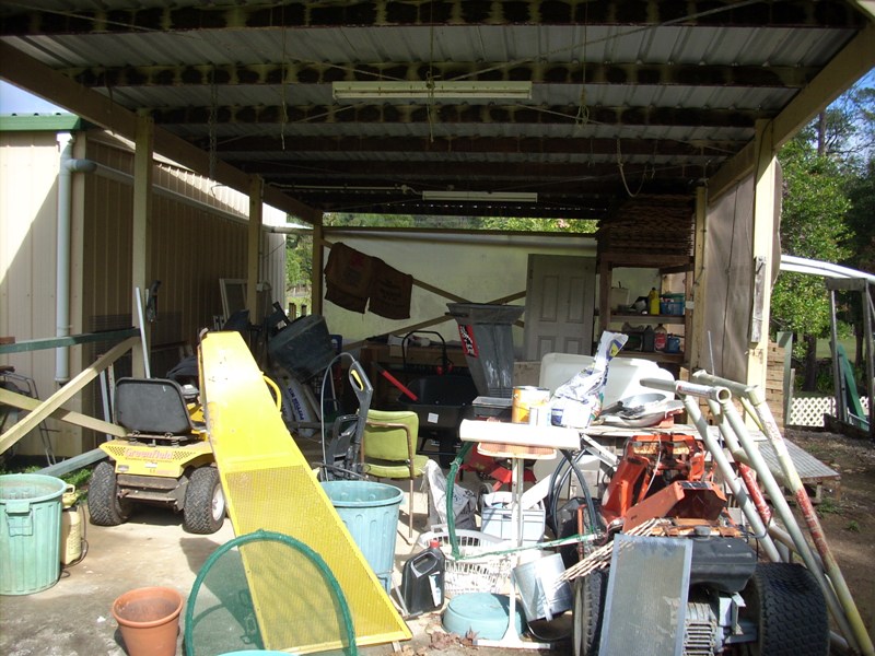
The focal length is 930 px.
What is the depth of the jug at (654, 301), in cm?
910.0
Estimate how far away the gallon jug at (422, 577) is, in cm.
458.2
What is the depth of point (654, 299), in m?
9.05
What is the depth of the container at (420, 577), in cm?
458.2
